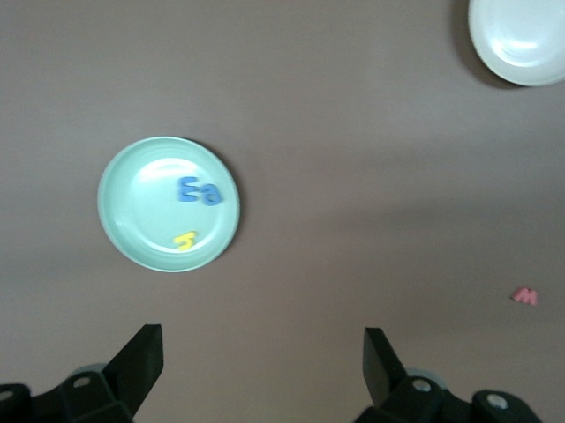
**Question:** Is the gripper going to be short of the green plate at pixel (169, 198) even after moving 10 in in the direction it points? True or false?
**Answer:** true

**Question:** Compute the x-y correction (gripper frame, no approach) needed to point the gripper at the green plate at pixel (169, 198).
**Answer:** left: 16.3 cm, up: 5.6 cm

